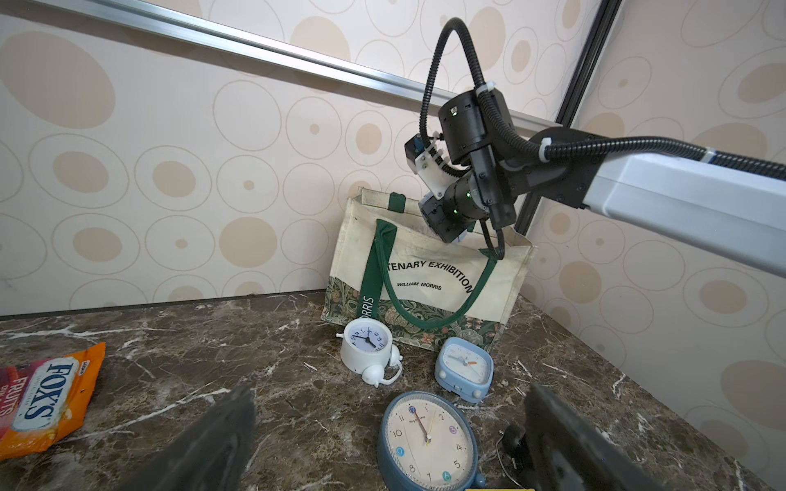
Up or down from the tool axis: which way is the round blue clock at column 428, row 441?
Move the gripper down.
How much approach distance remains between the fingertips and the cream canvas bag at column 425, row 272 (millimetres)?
Estimated 332 millimetres.
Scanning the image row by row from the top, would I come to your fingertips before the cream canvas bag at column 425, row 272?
No.
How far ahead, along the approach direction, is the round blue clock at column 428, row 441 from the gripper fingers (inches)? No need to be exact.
Around 6 inches forward.
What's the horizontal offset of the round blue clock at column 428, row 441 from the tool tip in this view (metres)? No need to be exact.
Something like 0.05 metres right.
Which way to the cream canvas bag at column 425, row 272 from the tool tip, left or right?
That's right.
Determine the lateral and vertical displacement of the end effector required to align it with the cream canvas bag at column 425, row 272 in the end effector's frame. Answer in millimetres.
It's 62 millimetres right and 160 millimetres down in the gripper's frame.
